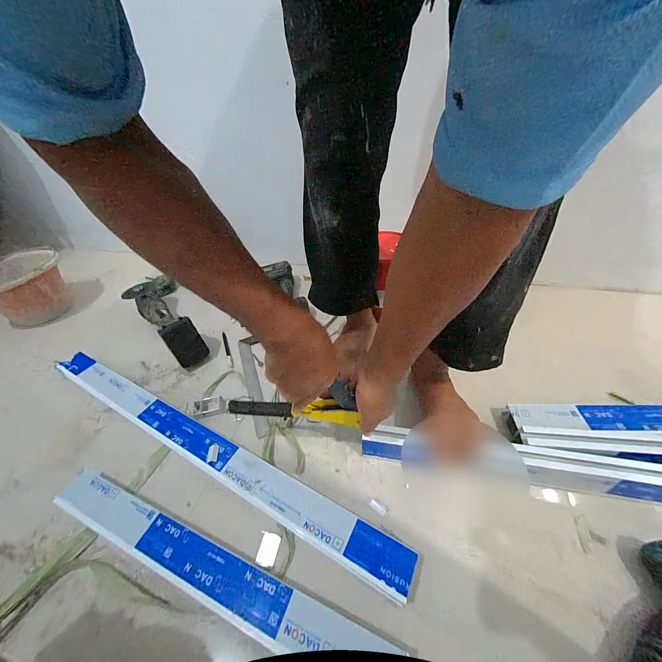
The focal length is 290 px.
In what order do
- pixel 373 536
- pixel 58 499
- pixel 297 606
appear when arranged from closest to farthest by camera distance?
pixel 297 606 → pixel 373 536 → pixel 58 499

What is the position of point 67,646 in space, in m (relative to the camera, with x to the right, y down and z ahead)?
(-0.346, 0.413, 0.379)

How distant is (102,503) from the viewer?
0.48 metres

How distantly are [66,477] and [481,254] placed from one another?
77.4 centimetres

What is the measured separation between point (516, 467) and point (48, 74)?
27.57 inches

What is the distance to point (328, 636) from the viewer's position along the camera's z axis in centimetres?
35.0

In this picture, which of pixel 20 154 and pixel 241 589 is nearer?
pixel 241 589

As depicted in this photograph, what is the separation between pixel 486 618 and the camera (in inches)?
14.78

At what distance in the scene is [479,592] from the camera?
39.6 centimetres

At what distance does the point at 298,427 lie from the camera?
591mm

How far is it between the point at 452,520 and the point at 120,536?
51.8 centimetres

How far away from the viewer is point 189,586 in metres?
0.39

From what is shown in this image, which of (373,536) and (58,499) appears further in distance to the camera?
(58,499)

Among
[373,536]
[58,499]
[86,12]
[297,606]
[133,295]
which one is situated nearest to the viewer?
[86,12]

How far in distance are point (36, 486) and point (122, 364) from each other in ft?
2.15

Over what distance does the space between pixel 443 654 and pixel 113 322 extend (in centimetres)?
134.3

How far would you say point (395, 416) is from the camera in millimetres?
506

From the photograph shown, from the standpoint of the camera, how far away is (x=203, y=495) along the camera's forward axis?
51.5 cm

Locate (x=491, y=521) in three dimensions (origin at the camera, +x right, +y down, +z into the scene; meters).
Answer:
(0.251, 0.298, 0.451)

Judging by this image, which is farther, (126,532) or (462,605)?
(126,532)

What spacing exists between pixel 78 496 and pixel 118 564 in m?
0.14

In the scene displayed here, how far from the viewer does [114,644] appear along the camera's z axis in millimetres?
380

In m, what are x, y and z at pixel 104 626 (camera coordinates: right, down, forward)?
(-0.309, 0.403, 0.394)
